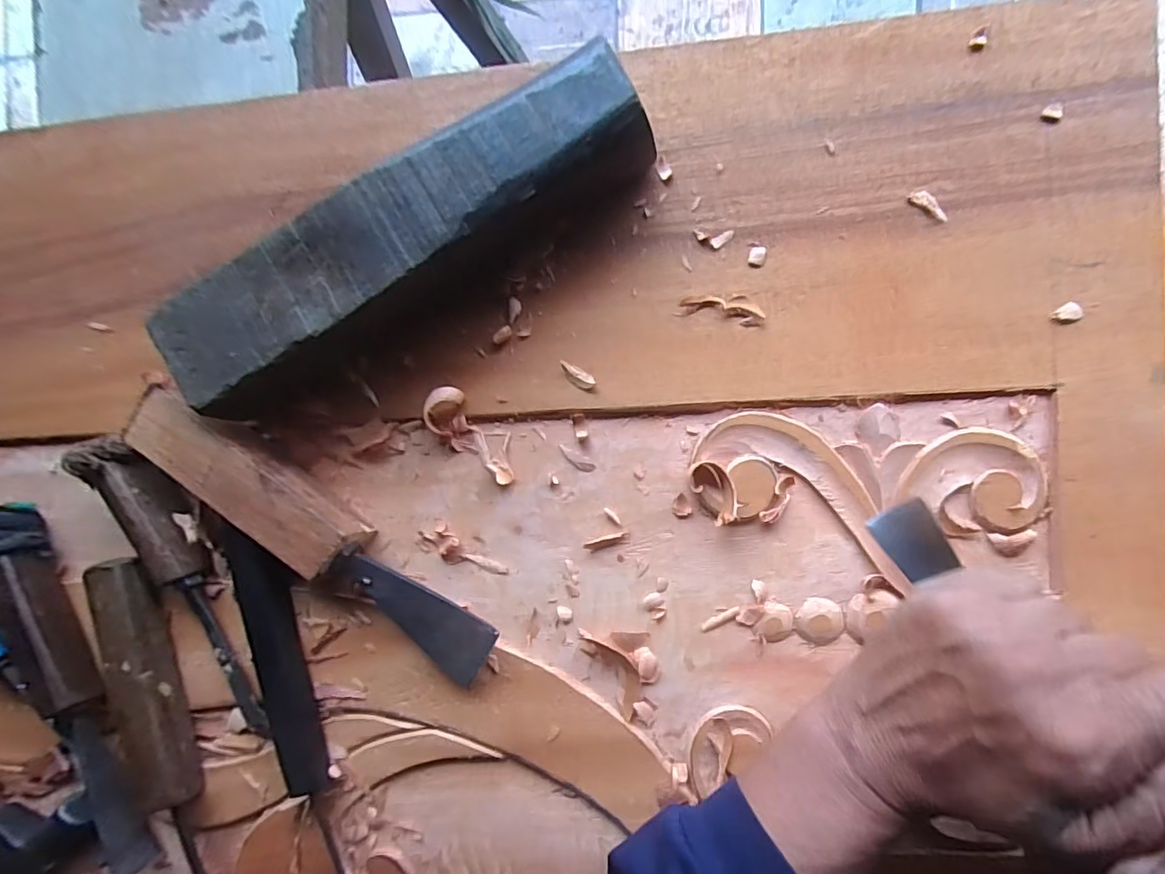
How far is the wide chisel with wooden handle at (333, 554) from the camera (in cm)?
28.9
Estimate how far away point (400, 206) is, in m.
0.251
